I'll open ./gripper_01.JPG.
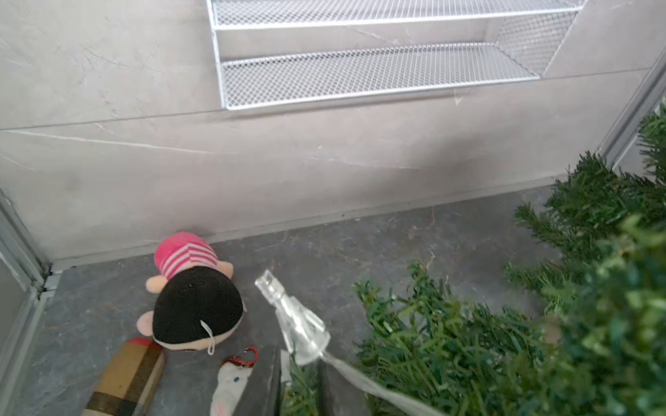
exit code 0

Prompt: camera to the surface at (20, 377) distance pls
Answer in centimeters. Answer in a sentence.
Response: Relative to the camera, the surface at (20, 377) sits at a depth of 39.6 cm.

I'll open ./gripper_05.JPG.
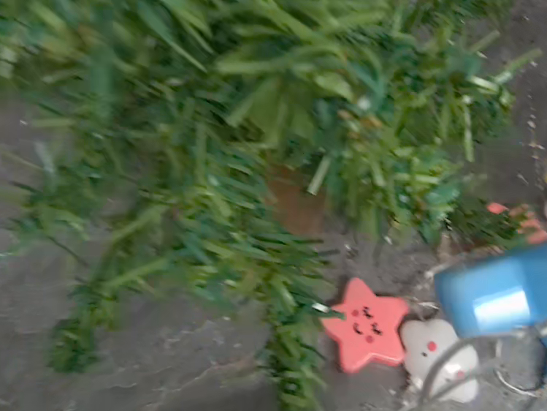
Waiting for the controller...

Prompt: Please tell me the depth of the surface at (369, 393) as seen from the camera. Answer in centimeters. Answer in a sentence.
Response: The surface at (369, 393) lies at roughly 31.6 cm from the camera.

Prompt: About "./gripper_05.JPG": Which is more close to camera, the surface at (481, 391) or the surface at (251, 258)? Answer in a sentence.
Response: Comparing how far the surface at (481, 391) and the surface at (251, 258) are from the camera, the nearer is the surface at (251, 258).

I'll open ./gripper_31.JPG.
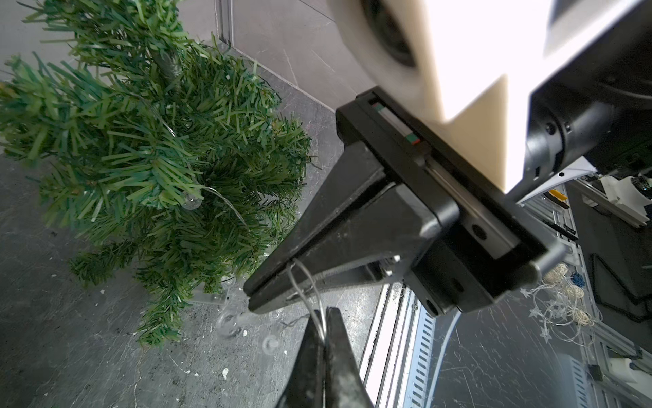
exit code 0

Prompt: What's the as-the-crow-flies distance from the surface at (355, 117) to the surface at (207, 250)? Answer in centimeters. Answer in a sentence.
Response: The distance separating the surface at (355, 117) and the surface at (207, 250) is roughly 17.4 cm.

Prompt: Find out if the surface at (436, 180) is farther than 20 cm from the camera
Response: no

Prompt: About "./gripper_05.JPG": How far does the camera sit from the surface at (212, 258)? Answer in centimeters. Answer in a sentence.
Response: The distance from the camera to the surface at (212, 258) is 16.3 cm.

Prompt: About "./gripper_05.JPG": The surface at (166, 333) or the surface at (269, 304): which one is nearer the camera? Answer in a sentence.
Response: Of the surface at (166, 333) and the surface at (269, 304), the one in front from the camera's view is the surface at (269, 304).

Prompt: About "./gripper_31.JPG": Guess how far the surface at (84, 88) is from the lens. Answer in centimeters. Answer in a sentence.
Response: The distance from the camera to the surface at (84, 88) is 12.2 cm.

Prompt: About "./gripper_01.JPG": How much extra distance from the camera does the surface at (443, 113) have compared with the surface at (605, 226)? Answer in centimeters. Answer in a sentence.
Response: The offset in depth of the surface at (443, 113) relative to the surface at (605, 226) is 22.2 cm.

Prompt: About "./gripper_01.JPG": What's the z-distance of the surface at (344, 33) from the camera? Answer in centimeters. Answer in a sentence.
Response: The estimated depth of the surface at (344, 33) from the camera is 45.2 cm.

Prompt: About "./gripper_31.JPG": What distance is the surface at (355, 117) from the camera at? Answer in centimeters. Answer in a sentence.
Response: The distance between the lens and the surface at (355, 117) is 9.7 cm.

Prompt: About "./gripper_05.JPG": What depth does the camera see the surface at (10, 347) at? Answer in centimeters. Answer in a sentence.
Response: The surface at (10, 347) is at a depth of 33.2 cm.

